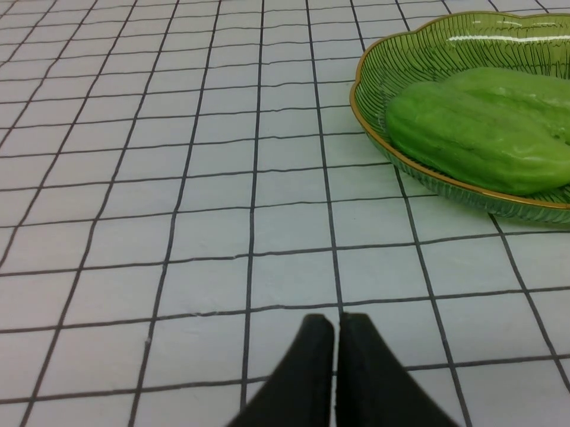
Which is at less depth: pixel (114,410) or pixel (259,53)?
Pixel (114,410)

As seen in the photo, which lies farther from the camera: pixel (344,374) or the green plate at (542,204)?
The green plate at (542,204)

Work out how far pixel (73,140) is from the camera's viewpoint.
Approx. 41.5 centimetres

Pixel (457,217) vs pixel (133,21): is the first one farther from the camera? True or false?
False

Depth estimate for pixel (241,368), please.
Approx. 25.4 centimetres

Tell me how far it is between pixel (344,374) and the green plate at (542,204).
Approx. 21.4 centimetres

